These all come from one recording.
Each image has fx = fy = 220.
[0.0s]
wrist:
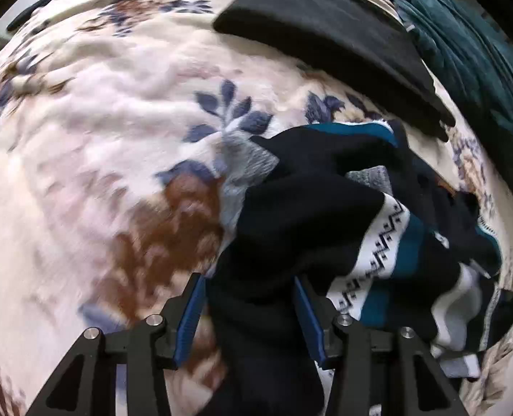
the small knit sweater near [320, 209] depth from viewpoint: 10.6 centimetres
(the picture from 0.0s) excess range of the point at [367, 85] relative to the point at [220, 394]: 7.3 centimetres
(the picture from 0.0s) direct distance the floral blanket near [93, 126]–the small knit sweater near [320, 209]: 16.4 centimetres
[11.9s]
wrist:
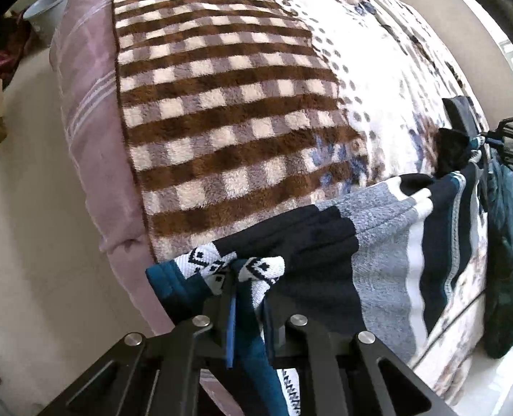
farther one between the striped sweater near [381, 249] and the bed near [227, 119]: The striped sweater
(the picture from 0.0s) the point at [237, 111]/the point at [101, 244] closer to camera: The point at [101, 244]
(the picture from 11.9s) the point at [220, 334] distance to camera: 7.1 centimetres
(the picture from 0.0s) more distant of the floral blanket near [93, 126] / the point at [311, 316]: The floral blanket near [93, 126]
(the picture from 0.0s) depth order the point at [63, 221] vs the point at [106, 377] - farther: The point at [63, 221]
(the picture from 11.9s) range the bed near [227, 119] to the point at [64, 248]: 68.1 centimetres
